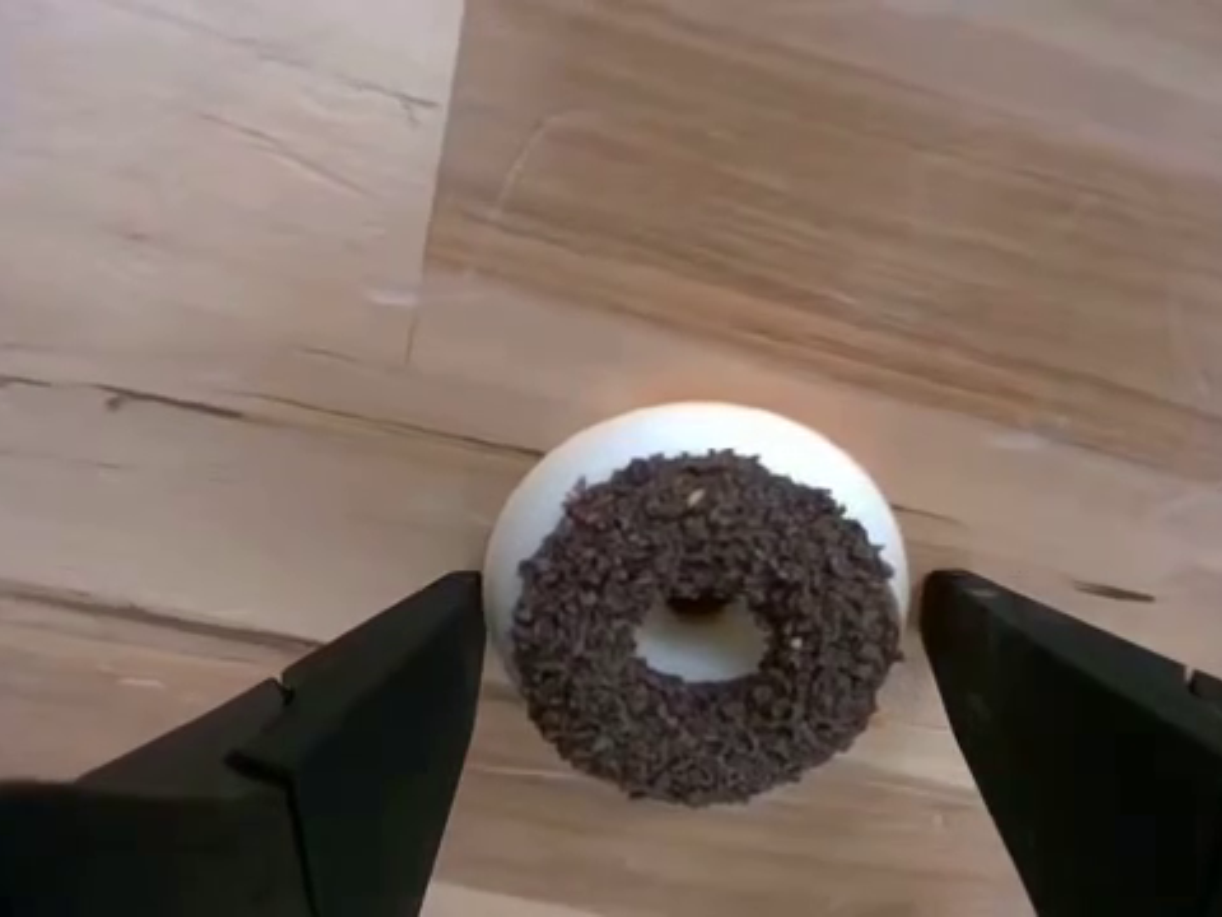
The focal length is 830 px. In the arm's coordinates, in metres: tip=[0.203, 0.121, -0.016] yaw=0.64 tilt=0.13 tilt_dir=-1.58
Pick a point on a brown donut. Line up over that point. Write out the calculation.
Brown donut: at (696, 531)
Where the gripper would land: (721, 603)
Gap right in the image ~ -0.004 m
Gap up in the image ~ 0.019 m
Image right, in the arm's axes = (cos(yaw), sin(yaw)) = (cos(0.64), sin(0.64)) = (0.802, 0.597)
Image up, in the arm's axes = (-sin(yaw), cos(yaw)) = (-0.597, 0.802)
Move = gap right * image right + gap up * image up = -0.004 * (0.802, 0.597) + 0.019 * (-0.597, 0.802) = (-0.015, 0.013) m
New position = tip + move = (0.203, 0.121) + (-0.015, 0.013) = (0.188, 0.134) m
Distance to move = sqrt((-0.015)**2 + 0.013**2) = 0.01985 m
Lined up already (within 0.02 m)? 0.01985 < 0.02, so yes
